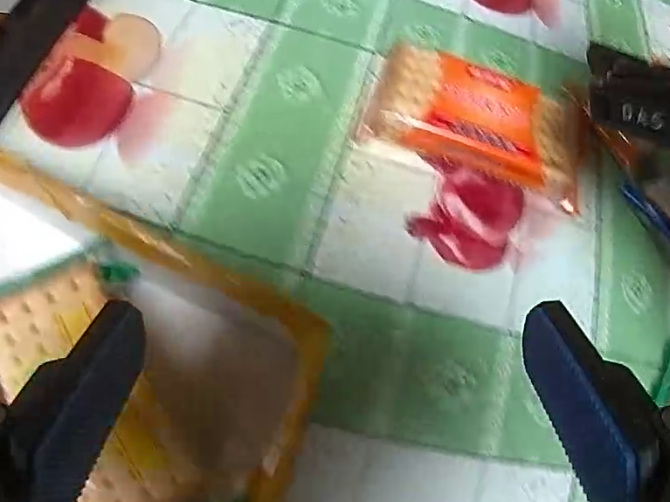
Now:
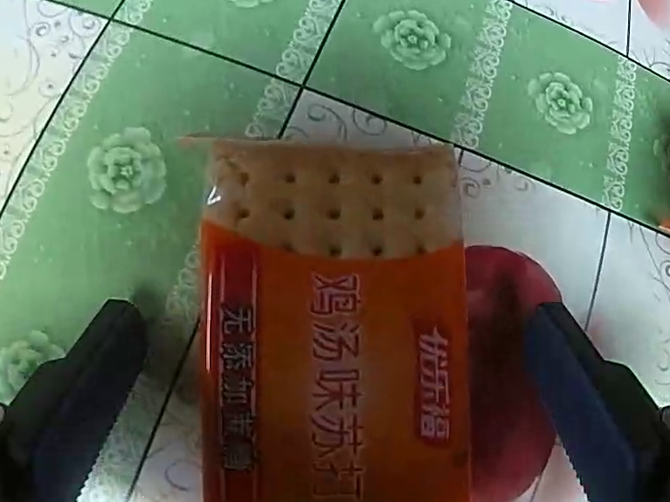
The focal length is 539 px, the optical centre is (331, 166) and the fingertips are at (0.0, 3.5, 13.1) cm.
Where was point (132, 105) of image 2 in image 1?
[294, 58]
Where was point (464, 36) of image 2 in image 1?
[446, 33]
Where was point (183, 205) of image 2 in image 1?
[330, 98]
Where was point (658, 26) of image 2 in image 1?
[549, 27]
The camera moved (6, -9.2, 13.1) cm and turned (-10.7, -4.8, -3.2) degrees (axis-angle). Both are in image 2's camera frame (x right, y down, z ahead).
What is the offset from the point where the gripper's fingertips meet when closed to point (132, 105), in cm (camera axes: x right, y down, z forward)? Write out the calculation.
In image 1: (294, 58)
Lens distortion: small
Corrected for the turn = (294, 58) rotated by (10.7, 4.8, 3.2) degrees = (348, -53)
Disparity in x = 348 - 132 = 216 px
Pixels from centre = 348 - 331 = 17 px
Depth = (focal length · move right - pixels from centre · move ahead) / disparity = (539 · 6 - 17 · 13.1) / 216 = (3234 - 222.7) / 216 = 3011.3 / 216 = 13.9 cm
Right of the camera ≈ -5.4 cm
Down from the camera ≈ -1.7 cm
Offset = (right, down, depth) - fingertips = (-5.4, -1.7, 13.9) - (0.0, 3.5, 13.1) = (-5.4, -5.2, 0.8) cm
Would closing now pinch that exact spot? no
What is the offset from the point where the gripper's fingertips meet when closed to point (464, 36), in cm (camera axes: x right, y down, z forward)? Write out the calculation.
In image 1: (446, 33)
Lens distortion: small
Corrected for the turn = (446, 33) rotated by (10.7, 4.8, 3.2) degrees = (515, -76)
Disparity in y = -76 - 36 = -112 px
Pixels from centre = -76 - 166 = -242 px
Depth = (focal length · move down - pixels from centre · move ahead) / disparity = (539 · (-9.2) - (-242) · 13.1) / (-112) = (-4958.8 - (-3170.2)) / (-112) = -1788.6 / (-112) = 16.0 cm
Right of the camera ≈ 4.1 cm
Down from the camera ≈ -4.0 cm
Offset = (right, down, depth) - fingertips = (4.1, -4.0, 16.0) - (0.0, 3.5, 13.1) = (4.1, -7.5, 2.9) cm
Would closing now pinch that exact spot? no
